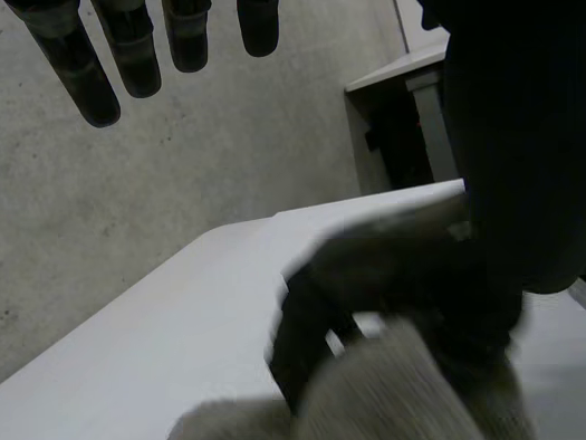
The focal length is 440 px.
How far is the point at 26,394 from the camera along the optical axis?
50.3 centimetres

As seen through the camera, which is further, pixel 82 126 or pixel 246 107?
pixel 246 107

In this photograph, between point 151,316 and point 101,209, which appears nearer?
point 151,316

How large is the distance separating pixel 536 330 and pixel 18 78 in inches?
29.02

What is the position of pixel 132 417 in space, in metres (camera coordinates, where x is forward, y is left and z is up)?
(0.385, 0.145, -0.178)

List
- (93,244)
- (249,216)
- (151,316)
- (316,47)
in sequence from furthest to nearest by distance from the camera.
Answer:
(316,47)
(249,216)
(93,244)
(151,316)

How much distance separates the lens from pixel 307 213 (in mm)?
780

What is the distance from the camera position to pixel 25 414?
459mm

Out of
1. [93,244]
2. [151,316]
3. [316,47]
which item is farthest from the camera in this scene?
[316,47]

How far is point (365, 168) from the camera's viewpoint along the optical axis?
1.813m

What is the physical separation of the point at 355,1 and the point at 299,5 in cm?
59.3

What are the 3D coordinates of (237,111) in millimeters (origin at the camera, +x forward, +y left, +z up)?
(1107, 142, 276)

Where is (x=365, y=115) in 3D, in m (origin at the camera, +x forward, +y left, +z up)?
(1.888, -0.307, 0.445)

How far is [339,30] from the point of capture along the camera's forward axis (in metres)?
1.768

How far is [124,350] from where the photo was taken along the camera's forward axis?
1.719 feet

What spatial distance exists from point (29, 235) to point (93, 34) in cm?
38.4

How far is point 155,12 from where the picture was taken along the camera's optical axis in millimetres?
909

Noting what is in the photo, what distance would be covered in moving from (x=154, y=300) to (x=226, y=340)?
233mm

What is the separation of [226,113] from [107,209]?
1.420ft

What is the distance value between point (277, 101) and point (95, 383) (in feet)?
3.223

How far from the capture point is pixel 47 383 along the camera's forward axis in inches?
20.12

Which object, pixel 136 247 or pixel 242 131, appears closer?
pixel 136 247

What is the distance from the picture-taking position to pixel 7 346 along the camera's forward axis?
57.8cm
